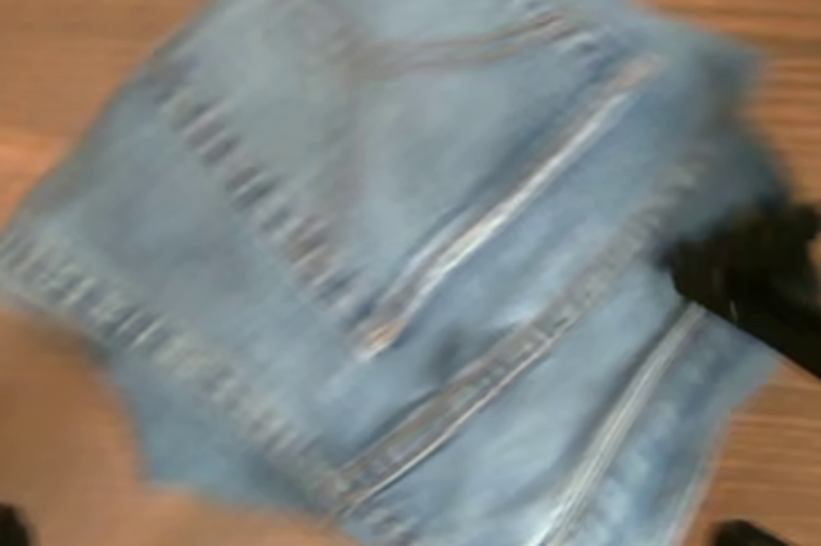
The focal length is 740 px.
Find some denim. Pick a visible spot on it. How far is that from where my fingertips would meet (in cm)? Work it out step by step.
Where the fingertips would meet: at (364, 545), depth ≈ 9.5 cm
Denim: at (348, 231), depth ≈ 27.6 cm
Ahead = object depth - fingertip depth = 27.6 - 9.5 = 18.1 cm
Right of the fingertips ≈ -0.8 cm
Down from the fingertips ≈ -5.4 cm
Distance = √(ahead² + right² + down²) = √(18.1² + (-0.8)² + (-5.4)²) = 18.9 cm
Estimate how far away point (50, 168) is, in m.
0.26
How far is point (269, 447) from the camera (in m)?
0.27
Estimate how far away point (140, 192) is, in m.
0.26
